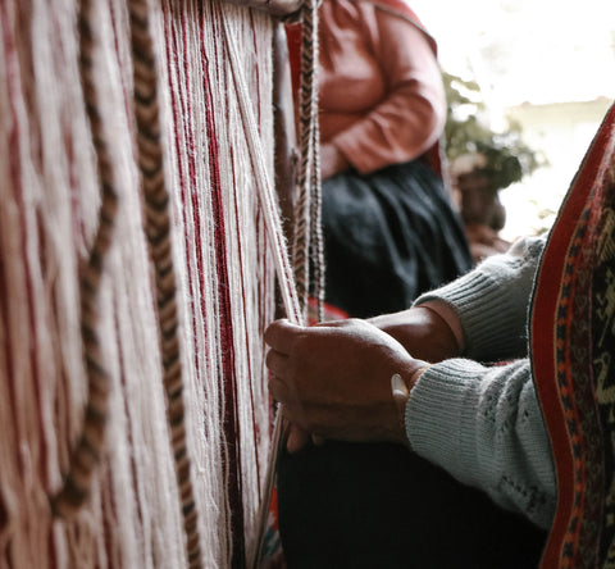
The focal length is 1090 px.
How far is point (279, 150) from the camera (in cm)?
123.6
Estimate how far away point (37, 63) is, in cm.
70.4
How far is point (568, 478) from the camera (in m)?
0.880
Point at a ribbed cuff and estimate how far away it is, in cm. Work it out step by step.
Pixel: (446, 415)
Endpoints: (445, 468), (447, 360)
Span in pixels = sqrt((447 - 445)**2 + (468 - 360)**2) = 108 px
Actual span ~ 9.5 cm
Distance from the camera = focal length * actual span / span in pixels = 1090 * 9.5 / 108 = 95.9 cm
